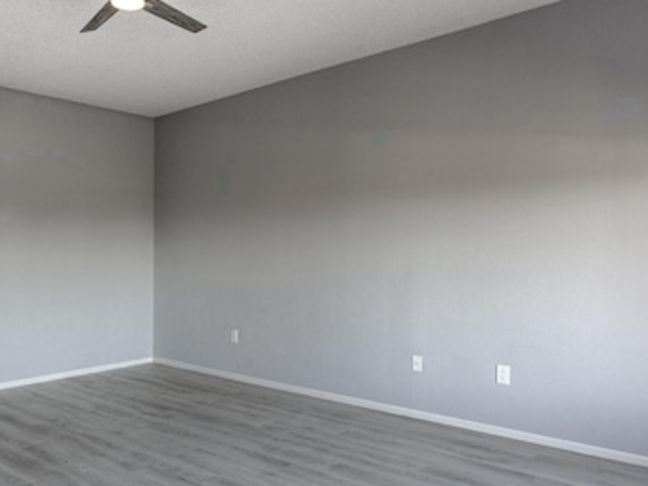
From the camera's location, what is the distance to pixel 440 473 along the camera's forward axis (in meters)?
3.32

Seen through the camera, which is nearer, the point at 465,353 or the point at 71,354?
the point at 465,353

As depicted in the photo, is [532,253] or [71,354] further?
[71,354]

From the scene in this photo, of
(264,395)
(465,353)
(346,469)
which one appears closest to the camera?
(346,469)

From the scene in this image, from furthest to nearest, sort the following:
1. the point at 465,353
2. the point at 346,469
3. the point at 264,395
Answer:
1. the point at 264,395
2. the point at 465,353
3. the point at 346,469

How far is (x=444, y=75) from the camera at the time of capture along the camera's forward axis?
4.26m

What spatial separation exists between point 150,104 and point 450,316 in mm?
3615

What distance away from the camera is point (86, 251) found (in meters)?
5.57

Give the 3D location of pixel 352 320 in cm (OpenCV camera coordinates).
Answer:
(21, 62, 471)

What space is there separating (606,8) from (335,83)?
1991 mm

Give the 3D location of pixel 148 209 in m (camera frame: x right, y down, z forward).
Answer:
(-1.97, -0.37, 6.19)

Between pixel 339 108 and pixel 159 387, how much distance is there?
2.92 meters

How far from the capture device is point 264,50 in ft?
14.3

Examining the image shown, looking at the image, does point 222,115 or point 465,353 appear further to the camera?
point 222,115

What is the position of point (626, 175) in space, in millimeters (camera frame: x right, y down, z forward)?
(1729, -398, 3580)

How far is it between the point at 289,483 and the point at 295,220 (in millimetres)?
2486

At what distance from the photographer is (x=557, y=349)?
150 inches

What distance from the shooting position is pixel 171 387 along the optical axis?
5.08 m

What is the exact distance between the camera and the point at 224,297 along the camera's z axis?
5573 mm

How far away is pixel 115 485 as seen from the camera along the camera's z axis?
2953 millimetres

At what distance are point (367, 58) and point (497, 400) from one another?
2.72 meters

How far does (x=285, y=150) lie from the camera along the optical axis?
17.0ft

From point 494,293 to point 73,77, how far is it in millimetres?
3801
